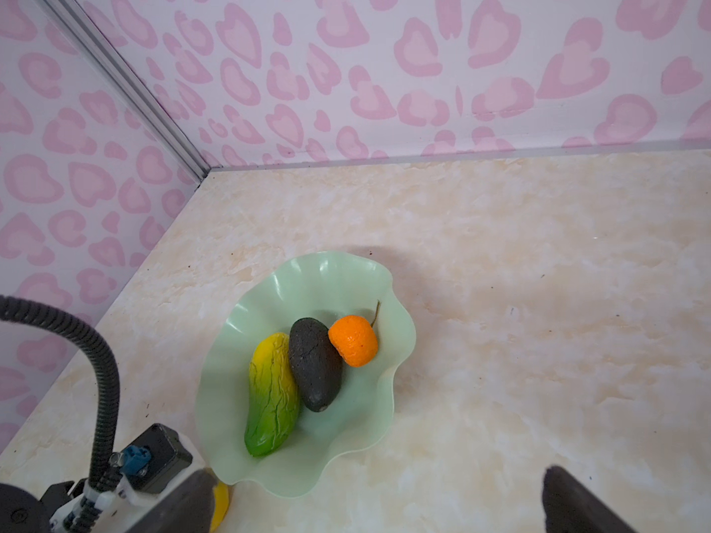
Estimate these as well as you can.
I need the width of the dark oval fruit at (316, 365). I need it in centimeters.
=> approximately 4.9 cm
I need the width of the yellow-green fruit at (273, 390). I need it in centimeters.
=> approximately 4.7 cm
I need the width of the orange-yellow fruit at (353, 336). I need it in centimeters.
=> approximately 3.8 cm
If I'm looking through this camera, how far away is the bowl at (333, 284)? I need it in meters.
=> approximately 0.377 m
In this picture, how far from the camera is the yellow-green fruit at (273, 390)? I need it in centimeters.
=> approximately 31.6 cm
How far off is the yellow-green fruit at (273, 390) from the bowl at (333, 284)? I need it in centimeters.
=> approximately 12.3 cm
